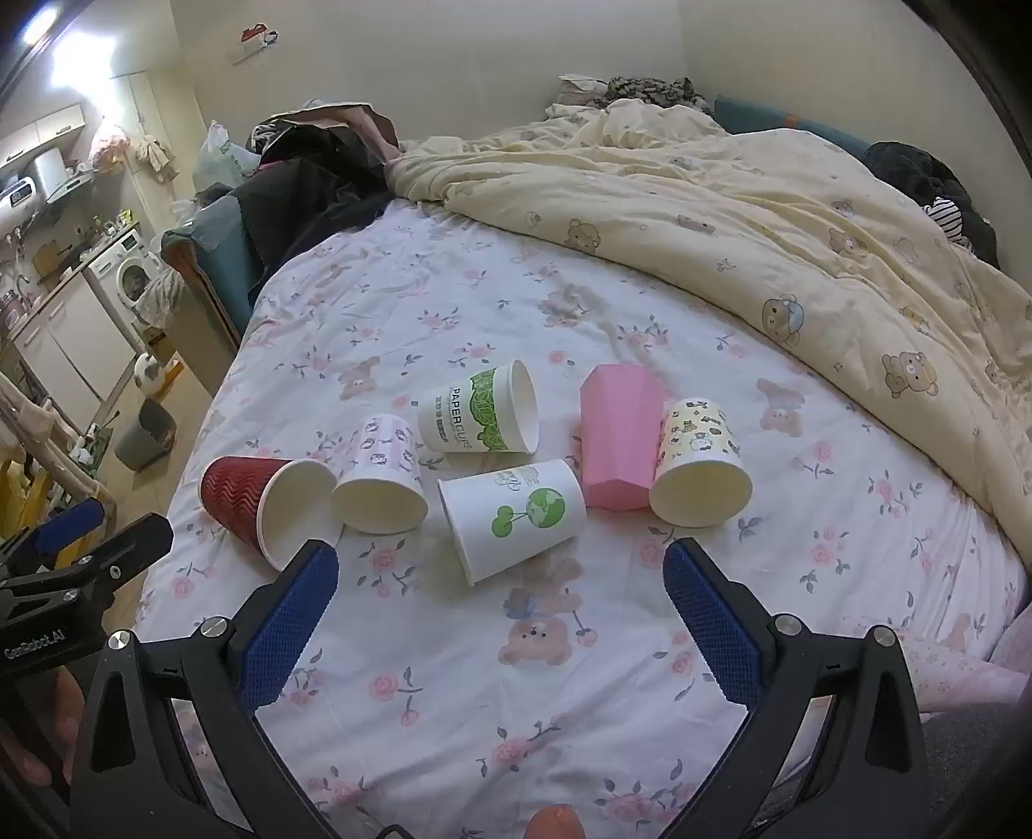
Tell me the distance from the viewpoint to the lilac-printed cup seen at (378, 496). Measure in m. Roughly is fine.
0.26m

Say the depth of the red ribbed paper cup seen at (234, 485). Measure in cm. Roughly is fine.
25cm

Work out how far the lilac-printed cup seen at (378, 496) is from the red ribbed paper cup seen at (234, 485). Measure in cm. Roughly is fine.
12cm

